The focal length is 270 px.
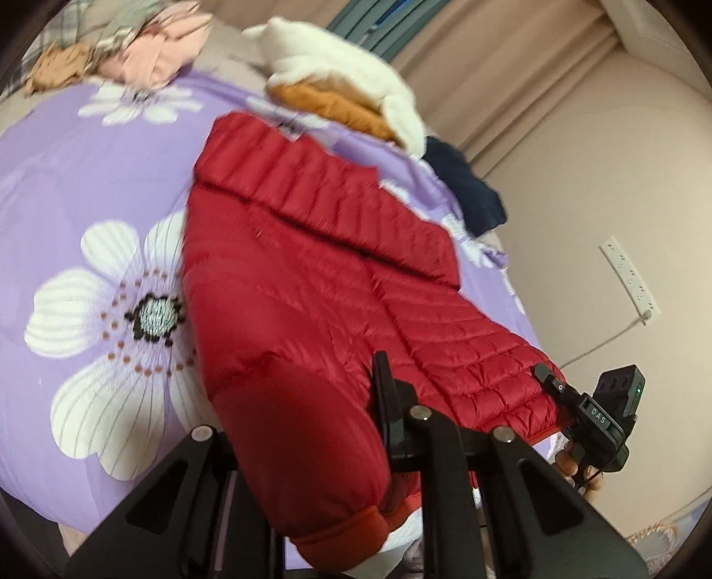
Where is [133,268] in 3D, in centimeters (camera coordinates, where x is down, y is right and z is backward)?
(-2.0, -18.6, -17.2)

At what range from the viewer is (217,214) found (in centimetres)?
20.5

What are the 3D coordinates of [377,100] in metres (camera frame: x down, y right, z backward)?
(-0.438, 0.046, -0.516)

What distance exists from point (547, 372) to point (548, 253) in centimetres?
110.9

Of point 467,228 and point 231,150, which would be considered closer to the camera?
point 231,150

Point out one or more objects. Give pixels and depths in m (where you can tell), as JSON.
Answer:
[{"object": "orange garment", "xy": [332, 111], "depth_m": 0.483}, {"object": "red quilted puffer jacket", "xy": [321, 276], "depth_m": 0.253}, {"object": "socket strip", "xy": [628, 280]}, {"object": "purple flowered bedspread", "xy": [89, 177]}, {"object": "navy garment", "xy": [467, 187], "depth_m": 0.660}]

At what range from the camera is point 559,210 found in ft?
3.396

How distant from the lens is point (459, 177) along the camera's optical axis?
0.665m

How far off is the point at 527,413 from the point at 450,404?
93 millimetres

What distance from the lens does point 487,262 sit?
663 mm

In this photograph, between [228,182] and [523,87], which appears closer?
[228,182]

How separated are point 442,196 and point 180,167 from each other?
1.893 feet

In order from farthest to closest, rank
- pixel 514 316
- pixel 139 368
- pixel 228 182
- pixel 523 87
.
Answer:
pixel 523 87, pixel 514 316, pixel 228 182, pixel 139 368

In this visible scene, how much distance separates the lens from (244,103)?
437mm

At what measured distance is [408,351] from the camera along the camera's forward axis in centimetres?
25.7

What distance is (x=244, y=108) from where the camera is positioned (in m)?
0.440

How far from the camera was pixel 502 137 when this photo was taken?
4.036 feet

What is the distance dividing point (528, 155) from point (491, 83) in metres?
0.455
